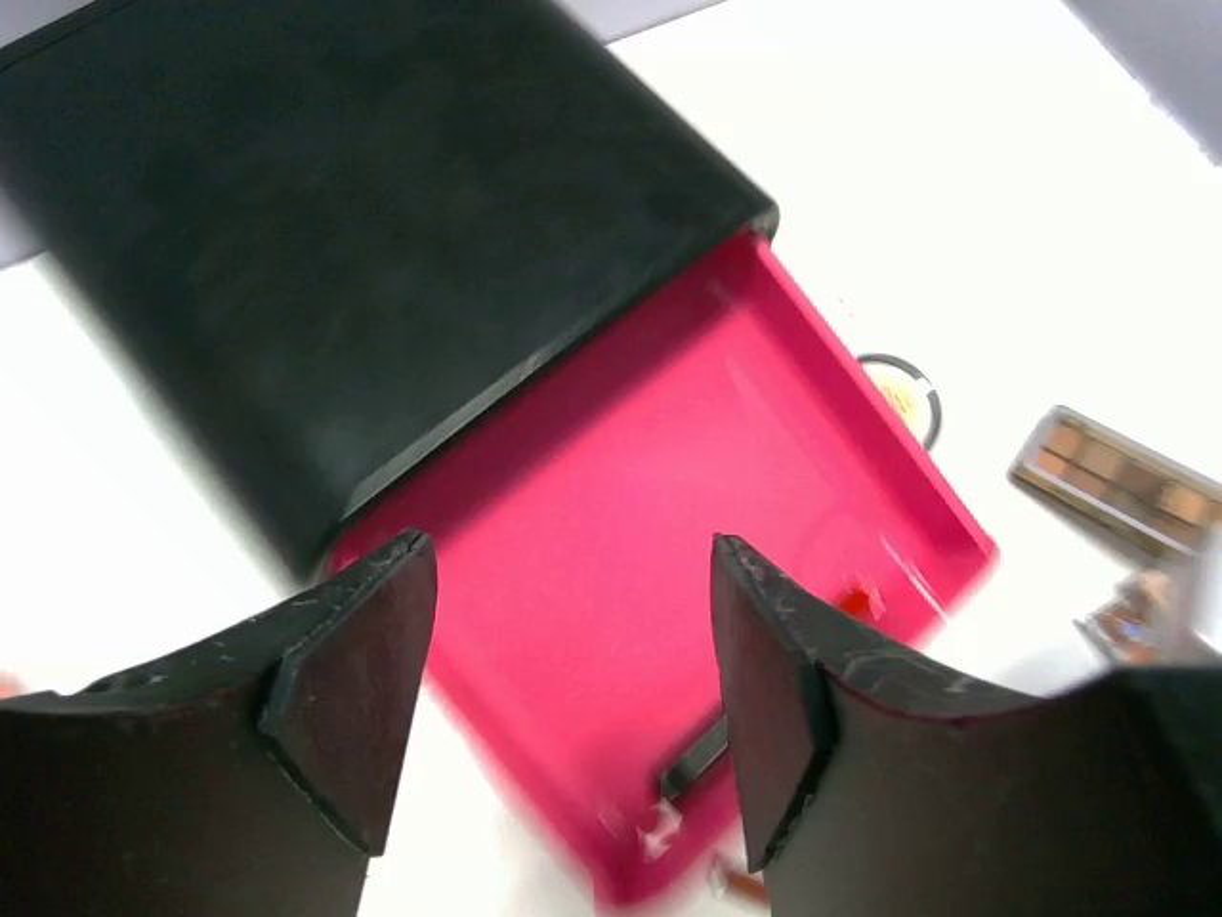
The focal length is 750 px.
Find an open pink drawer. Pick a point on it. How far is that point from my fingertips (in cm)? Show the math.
Where the fingertips would meet: at (569, 550), depth ≈ 14.9 cm
Open pink drawer: at (669, 478), depth ≈ 26.1 cm
Ahead = object depth - fingertip depth = 26.1 - 14.9 = 11.2 cm
Right of the fingertips ≈ 3.1 cm
Down from the fingertips ≈ -1.2 cm
Total distance = √(ahead² + right² + down²) = √(11.2² + 3.1² + (-1.2)²) = 11.7 cm
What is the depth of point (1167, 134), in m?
0.481
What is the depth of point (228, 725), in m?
0.067
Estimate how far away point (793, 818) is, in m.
0.082
